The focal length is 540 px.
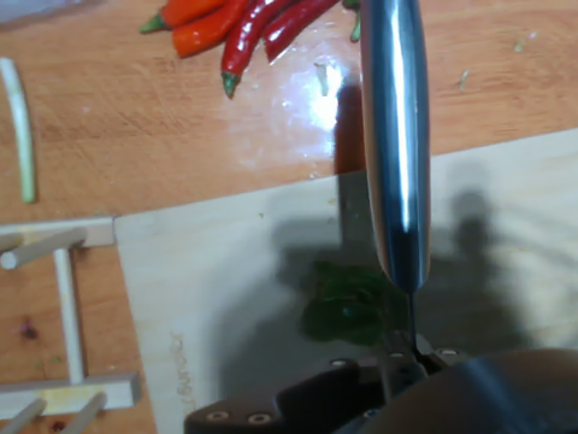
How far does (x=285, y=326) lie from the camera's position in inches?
14.89

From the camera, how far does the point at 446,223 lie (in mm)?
369

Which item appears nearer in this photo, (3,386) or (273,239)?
(273,239)

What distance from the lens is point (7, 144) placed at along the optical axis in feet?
1.275

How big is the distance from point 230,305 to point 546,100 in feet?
0.857

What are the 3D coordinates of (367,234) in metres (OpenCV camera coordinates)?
(0.054, 0.012, 0.371)

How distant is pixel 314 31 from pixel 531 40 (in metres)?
0.149

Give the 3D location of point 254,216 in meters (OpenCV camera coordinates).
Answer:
(-0.023, 0.000, 0.372)

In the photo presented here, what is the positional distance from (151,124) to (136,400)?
0.638 feet

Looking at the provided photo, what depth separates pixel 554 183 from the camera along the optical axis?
0.364m

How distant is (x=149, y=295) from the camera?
0.379 metres

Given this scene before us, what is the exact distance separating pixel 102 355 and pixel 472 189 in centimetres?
28.6

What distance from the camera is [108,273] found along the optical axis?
1.289 feet

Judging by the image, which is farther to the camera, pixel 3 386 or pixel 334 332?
pixel 3 386

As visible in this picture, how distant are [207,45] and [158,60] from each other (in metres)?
0.038

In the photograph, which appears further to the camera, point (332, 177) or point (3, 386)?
point (3, 386)

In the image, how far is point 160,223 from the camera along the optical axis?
0.375m

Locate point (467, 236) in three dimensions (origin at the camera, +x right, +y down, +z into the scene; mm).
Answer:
(123, 14, 370)

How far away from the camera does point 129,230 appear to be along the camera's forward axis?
0.377 m

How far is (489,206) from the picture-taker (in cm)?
36.7

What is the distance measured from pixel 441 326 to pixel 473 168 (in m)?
0.111
